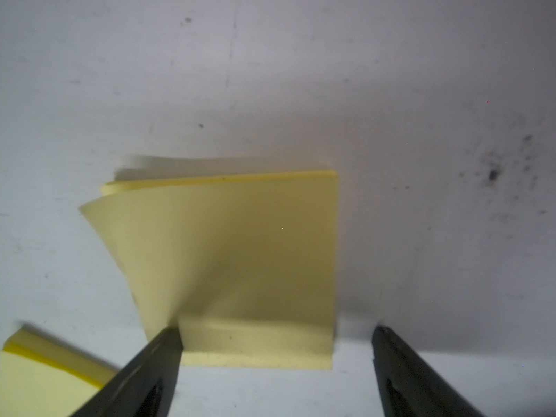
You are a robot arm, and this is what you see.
Is the distance from the camera to the spot at <136, 332> greater than the distance to the spot at <215, 77>? Answer yes or no. Yes.
At what distance from the camera does the spot at <449, 30> appear? Answer in inches. 2.5
The spot at <520, 169> or the spot at <153, 320>: which one is farther away from the camera? spot at <153, 320>
Estimate, in the real 3D scene, the distance from the spot at <136, 332> to the spot at <449, 30>. Answer in inches. 5.9
What is the distance between the camera and the spot at <369, 34>? Answer in inches. 2.5
What's the camera's distance to the spot at <262, 61>? Answer in inches. 2.6
